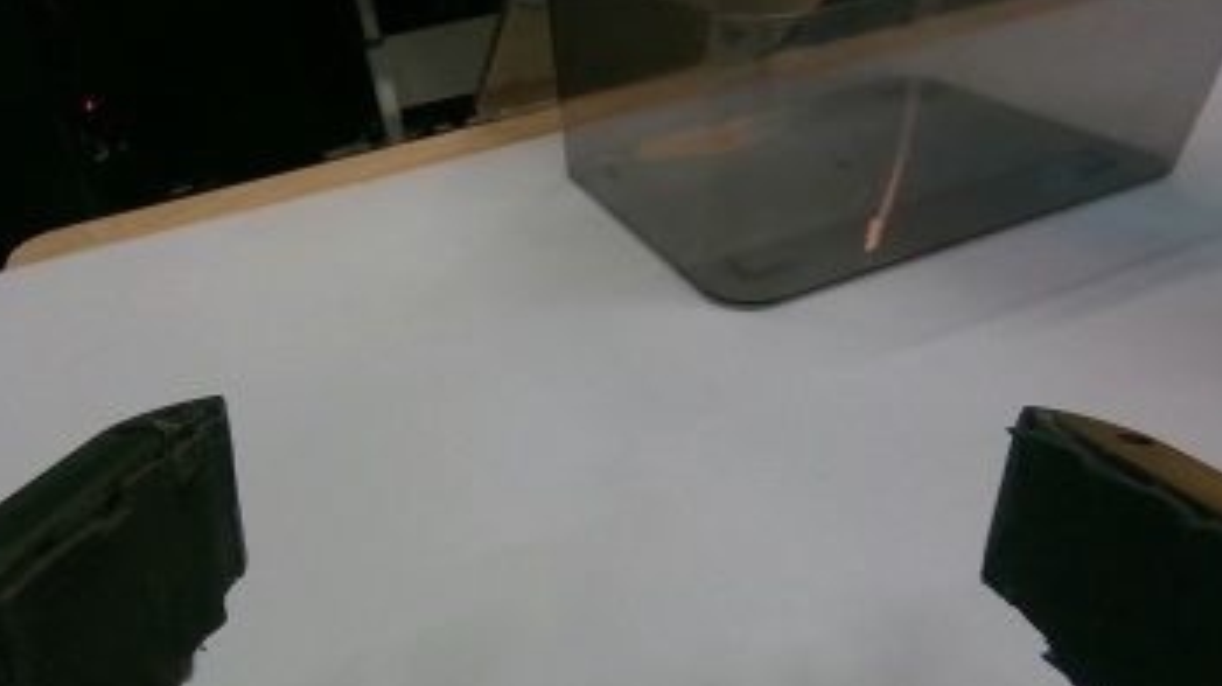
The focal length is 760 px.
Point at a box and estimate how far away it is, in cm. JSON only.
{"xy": [817, 127], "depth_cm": 23.5}
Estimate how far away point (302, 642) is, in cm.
18.3
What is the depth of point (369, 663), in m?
0.177
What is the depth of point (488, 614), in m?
0.184
